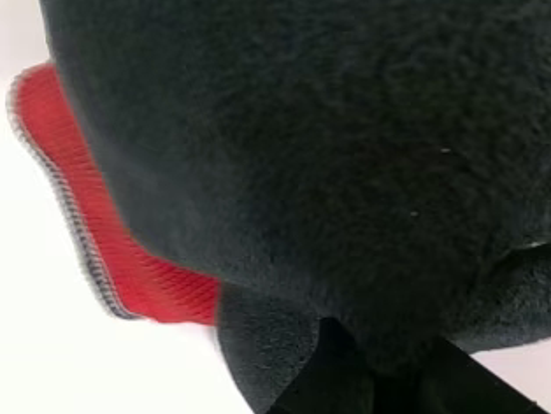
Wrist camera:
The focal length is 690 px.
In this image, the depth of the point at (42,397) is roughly 36.9 cm.
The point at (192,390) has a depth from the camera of 34.2 cm.
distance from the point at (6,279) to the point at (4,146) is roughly 7.0 cm
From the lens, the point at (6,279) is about 36.3 cm away.
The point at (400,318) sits 9.5 cm from the camera.
